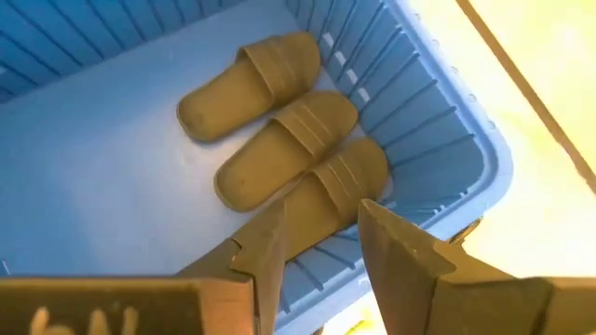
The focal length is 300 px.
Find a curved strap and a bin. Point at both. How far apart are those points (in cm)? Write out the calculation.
Curved strap: pixel (296, 117), depth ≈ 41.1 cm
Bin: pixel (113, 210), depth ≈ 40.6 cm
Difference across the image ≈ 27.9 cm
Depth difference = 41.1 − 40.6 = 0.5 cm
Straight-line distance = √(difference across the image² + depth difference²) = √(27.9² + 0.5²) = 27.9 cm
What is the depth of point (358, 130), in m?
0.463
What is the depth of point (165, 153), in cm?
42.7
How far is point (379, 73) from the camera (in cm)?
36.8
